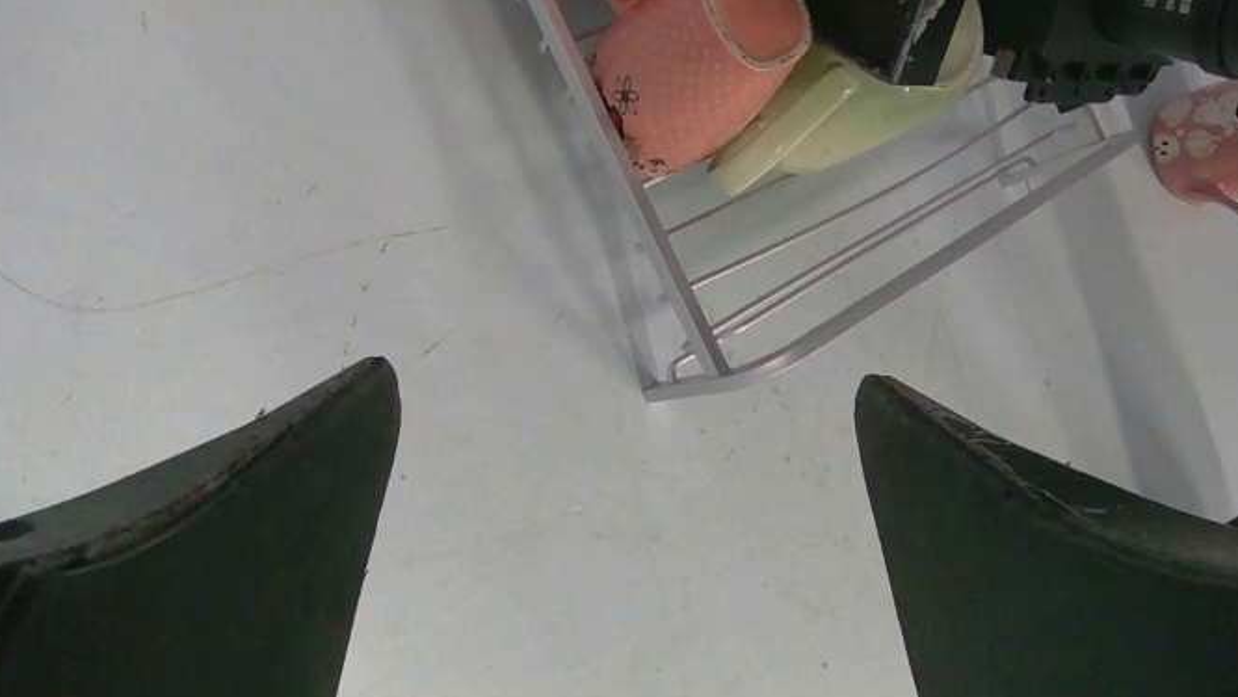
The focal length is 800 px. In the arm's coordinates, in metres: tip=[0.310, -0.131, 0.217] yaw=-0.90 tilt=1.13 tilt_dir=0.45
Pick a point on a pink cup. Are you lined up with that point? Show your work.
Pink cup: at (705, 41)
Going straight down, the gripper lands at: (417, 428)
Error right in the picture ≈ 0.069 m
Error up in the picture ≈ 0.129 m
Picture right, in the arm's axes = (cos(yaw), sin(yaw)) = (cos(-0.90), sin(-0.90)) = (0.622, -0.783)
Picture up, in the arm's axes = (-sin(yaw), cos(yaw)) = (0.783, 0.622)
Move = error right · picture right + error up · picture up = 0.069 · (0.622, -0.783) + 0.129 · (0.783, 0.622) = (0.144, 0.026) m
Target = tip + move = (0.310, -0.131) + (0.144, 0.026) = (0.454, -0.105) m
Length of the move = √(0.144² + 0.026²) = 0.146 m
Lined up (within 0.02 m)? 0.146 ≥ 0.02, so no
